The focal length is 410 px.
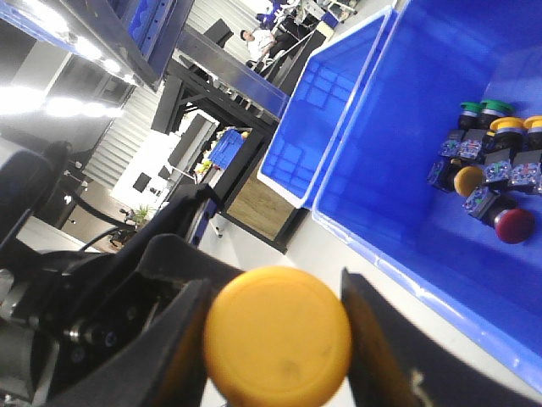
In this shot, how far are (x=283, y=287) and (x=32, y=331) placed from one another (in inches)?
4.11

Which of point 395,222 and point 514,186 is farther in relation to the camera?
point 395,222

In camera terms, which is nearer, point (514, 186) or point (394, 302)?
point (514, 186)

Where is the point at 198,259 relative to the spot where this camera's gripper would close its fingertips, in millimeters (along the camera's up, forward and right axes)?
(4, 58, -33)

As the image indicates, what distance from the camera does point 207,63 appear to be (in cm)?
105.7

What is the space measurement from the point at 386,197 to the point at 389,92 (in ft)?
0.471

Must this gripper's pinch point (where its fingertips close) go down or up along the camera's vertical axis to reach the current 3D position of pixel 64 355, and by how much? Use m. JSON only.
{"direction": "down", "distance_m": 0.027}

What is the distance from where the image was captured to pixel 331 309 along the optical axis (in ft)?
0.339

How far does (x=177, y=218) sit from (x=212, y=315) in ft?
0.341

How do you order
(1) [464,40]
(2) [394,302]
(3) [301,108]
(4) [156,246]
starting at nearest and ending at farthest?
(4) [156,246]
(1) [464,40]
(2) [394,302]
(3) [301,108]

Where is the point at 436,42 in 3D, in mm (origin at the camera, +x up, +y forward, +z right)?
(208, 573, 223)

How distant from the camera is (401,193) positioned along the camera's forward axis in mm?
593

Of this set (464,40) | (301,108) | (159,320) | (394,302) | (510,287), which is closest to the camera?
(159,320)

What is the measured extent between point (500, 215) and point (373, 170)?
0.178 meters

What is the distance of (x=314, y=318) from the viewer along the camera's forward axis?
0.334 ft

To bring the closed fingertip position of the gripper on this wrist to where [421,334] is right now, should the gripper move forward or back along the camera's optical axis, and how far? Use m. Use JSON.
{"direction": "back", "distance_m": 0.034}

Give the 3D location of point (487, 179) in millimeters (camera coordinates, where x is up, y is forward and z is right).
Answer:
(18, 491, 250)

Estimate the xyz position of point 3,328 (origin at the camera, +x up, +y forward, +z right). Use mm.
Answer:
(-50, 156, -101)

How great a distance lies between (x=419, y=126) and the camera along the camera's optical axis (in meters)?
0.585

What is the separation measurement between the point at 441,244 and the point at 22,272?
50.6 centimetres

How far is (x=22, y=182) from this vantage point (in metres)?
0.159

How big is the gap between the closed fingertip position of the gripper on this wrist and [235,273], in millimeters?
55

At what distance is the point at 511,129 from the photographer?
0.483 metres

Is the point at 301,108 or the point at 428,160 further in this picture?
the point at 301,108

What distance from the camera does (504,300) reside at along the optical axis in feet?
1.410

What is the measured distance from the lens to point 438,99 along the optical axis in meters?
0.585

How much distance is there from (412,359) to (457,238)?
1.646ft
